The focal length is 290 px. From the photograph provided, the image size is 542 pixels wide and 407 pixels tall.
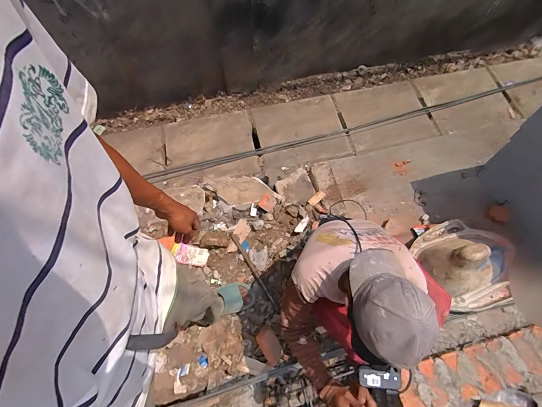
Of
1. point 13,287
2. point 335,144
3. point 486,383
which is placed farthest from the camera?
point 335,144

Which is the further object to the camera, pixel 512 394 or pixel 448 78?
pixel 448 78

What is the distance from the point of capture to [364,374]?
2.297 feet

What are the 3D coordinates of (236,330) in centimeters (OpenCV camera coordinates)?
(-15.8, 57.9, 132.0)

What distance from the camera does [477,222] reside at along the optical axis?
1.464 meters

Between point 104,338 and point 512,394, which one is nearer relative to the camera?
point 104,338

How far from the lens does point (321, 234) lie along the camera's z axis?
908 millimetres

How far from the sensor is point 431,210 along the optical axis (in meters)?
1.534

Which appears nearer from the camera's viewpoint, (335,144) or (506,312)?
(506,312)

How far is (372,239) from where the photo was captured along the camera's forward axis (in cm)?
88.8

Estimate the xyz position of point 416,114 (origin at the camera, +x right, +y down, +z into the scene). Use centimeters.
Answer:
(98.1, -60.2, 196.7)

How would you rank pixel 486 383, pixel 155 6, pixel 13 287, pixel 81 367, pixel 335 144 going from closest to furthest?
1. pixel 13 287
2. pixel 81 367
3. pixel 486 383
4. pixel 155 6
5. pixel 335 144

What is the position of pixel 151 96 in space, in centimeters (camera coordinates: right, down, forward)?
(-81.4, -72.8, 196.0)

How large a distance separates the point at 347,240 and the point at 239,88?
1.548 meters

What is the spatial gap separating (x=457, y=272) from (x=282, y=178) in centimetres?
96.2

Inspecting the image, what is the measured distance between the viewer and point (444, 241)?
1.364m

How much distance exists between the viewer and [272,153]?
1.865m

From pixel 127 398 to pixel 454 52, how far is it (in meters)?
2.706

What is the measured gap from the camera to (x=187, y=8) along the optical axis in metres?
1.519

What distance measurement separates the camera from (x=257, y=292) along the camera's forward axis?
4.431 ft

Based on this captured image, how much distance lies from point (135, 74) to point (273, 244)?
1.366 meters

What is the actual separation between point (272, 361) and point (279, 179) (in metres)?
0.947

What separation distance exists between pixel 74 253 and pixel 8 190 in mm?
81
